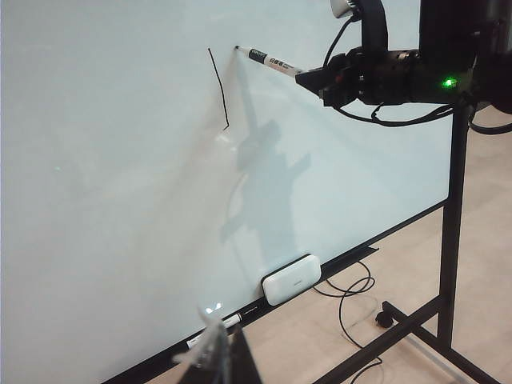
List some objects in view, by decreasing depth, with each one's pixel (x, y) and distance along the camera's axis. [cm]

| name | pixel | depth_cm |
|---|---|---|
| white whiteboard eraser | [288, 282] | 71.9 |
| whiteboard | [154, 172] | 54.8 |

